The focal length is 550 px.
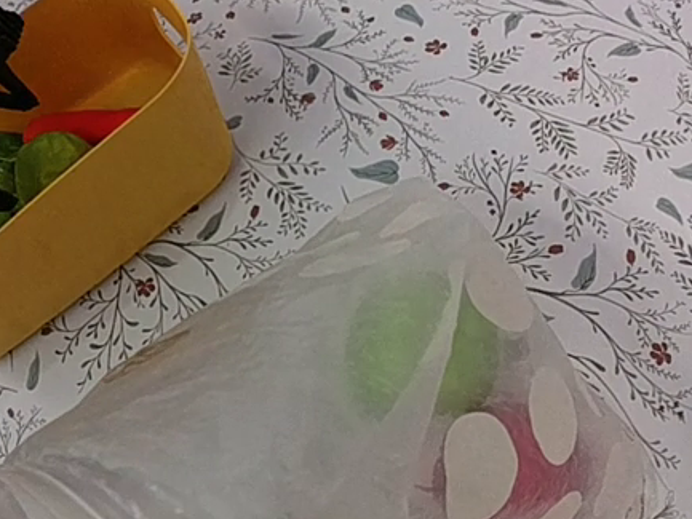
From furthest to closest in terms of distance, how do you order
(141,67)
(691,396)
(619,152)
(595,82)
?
(141,67) → (595,82) → (619,152) → (691,396)

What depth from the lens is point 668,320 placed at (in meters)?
0.293

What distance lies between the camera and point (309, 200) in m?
0.369

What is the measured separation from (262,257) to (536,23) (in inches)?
11.43

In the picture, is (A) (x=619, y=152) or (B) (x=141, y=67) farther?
(B) (x=141, y=67)

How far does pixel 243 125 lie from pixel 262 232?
0.098 m

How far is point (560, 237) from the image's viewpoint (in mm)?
327

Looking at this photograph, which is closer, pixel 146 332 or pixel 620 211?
pixel 620 211

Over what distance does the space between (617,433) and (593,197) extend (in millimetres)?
151

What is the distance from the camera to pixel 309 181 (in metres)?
0.375

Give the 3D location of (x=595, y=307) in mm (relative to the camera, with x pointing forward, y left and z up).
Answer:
(305, -151, -28)

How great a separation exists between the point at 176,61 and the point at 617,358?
1.318 feet

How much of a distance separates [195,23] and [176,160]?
225mm

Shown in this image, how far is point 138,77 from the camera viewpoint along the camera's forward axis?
1.449ft

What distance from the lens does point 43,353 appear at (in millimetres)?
358

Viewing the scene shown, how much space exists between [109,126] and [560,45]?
1.178 feet

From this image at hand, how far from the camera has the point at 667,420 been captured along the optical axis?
27.0cm

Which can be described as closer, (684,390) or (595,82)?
(684,390)

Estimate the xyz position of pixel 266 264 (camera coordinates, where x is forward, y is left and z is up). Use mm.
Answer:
(354, 52, -3)

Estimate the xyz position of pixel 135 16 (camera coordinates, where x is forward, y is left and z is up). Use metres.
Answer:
(0.394, 0.169, 0.202)

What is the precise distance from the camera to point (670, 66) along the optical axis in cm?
36.4

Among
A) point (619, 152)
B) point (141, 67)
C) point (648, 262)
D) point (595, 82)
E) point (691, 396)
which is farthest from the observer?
point (141, 67)

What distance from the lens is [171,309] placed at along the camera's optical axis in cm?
35.3
